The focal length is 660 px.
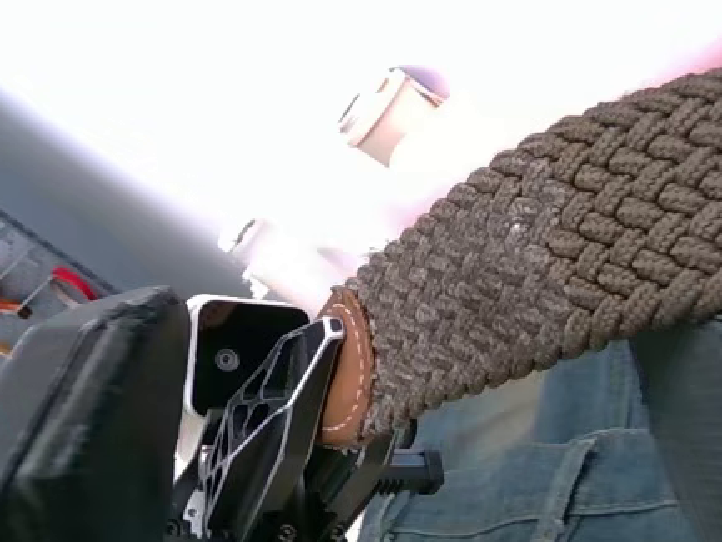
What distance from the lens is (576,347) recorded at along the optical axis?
0.252ft

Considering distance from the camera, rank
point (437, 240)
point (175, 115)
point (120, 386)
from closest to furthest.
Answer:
point (120, 386) → point (437, 240) → point (175, 115)

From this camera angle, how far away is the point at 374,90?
2.524 feet

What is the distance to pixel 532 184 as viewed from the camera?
81 mm

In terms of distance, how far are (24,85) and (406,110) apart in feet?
1.93

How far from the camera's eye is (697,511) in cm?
7.6

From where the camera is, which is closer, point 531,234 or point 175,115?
point 531,234

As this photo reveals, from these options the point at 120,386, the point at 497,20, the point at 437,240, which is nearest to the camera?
the point at 120,386

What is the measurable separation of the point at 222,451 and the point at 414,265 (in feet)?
0.34

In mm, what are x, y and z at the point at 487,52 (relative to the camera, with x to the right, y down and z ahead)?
(130, -224, 679)

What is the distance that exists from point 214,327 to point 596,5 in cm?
52.8

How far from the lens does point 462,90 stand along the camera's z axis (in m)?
0.72

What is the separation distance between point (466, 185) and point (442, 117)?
2.138 feet

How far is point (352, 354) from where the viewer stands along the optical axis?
11.5 centimetres

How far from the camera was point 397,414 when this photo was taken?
4.06 inches

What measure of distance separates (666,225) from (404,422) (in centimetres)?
5.1

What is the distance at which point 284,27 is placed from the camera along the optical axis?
741 millimetres

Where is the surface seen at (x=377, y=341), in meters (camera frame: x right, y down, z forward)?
(0.003, 0.012, 0.108)

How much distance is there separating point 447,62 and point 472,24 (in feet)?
0.18

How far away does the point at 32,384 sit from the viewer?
65 mm

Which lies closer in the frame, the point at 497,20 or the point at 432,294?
the point at 432,294

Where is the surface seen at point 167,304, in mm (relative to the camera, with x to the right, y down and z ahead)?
(-25, 4, 84)

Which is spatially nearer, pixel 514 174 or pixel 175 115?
pixel 514 174
